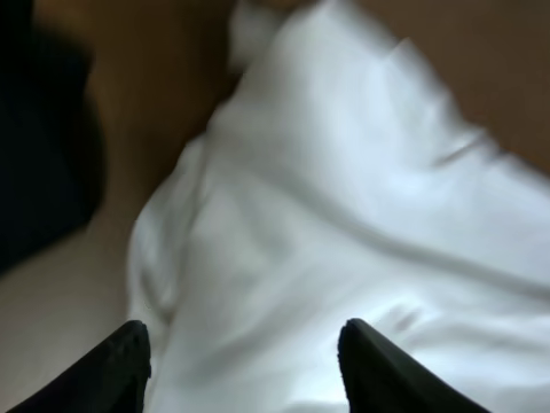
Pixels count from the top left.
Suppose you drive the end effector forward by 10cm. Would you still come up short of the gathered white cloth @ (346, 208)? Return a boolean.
true

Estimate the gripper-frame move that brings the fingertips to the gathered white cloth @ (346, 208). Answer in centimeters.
right: 7.5cm / down: 5.0cm / forward: 17.7cm

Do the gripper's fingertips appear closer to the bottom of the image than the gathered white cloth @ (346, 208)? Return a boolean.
true

